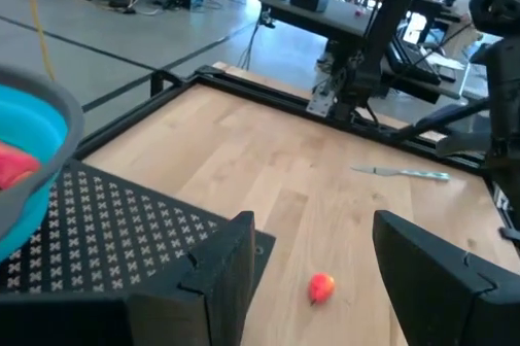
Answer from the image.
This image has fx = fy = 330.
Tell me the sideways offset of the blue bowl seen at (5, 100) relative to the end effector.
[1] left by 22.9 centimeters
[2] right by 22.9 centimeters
1

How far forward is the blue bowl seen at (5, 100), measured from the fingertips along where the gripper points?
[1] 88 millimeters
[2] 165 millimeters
2

